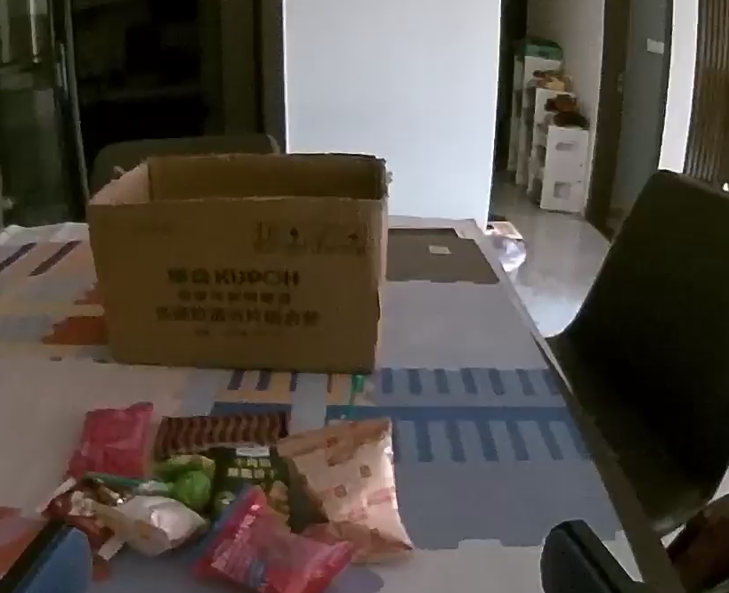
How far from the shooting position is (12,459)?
332 mm

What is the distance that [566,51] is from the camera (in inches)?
145.21

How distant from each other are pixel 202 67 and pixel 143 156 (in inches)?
34.29

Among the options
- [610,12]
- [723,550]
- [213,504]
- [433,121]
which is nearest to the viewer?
[213,504]

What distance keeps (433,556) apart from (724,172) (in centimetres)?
270.3

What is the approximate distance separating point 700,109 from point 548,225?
1399 millimetres

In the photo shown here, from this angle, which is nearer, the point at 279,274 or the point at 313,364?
the point at 279,274

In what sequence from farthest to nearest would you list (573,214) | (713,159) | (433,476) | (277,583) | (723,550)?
(573,214) → (713,159) → (723,550) → (433,476) → (277,583)

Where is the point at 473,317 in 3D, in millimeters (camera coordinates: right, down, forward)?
(111, 20, 556)

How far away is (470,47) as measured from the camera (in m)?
1.432

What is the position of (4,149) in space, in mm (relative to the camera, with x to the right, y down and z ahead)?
(-1300, -587, 1663)

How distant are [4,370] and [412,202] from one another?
133.5 centimetres

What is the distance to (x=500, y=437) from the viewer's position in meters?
0.385

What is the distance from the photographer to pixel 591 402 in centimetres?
79.8

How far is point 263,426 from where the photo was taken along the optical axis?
377 mm

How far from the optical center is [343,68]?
1.460m

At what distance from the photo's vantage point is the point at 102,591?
244 millimetres

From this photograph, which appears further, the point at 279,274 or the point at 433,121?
the point at 433,121

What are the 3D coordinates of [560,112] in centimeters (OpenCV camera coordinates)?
(137.1, -130.0, 352.4)

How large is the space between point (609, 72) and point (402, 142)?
2430mm

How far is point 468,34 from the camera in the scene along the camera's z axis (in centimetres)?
141.4

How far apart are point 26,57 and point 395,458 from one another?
75.21 inches

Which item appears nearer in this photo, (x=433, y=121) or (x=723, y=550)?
(x=723, y=550)
